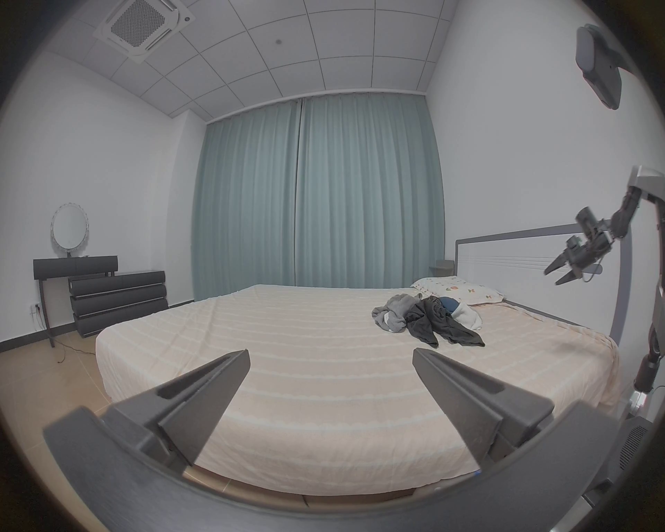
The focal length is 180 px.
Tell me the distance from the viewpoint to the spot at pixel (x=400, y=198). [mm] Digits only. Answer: 1821
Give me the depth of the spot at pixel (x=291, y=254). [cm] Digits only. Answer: 199.0
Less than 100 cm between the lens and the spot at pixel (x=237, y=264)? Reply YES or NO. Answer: NO
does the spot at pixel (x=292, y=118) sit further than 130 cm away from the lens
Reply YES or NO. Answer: YES
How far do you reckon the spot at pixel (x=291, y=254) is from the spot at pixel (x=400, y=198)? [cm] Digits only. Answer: 135.8
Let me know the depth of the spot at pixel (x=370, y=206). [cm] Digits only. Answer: 185.9
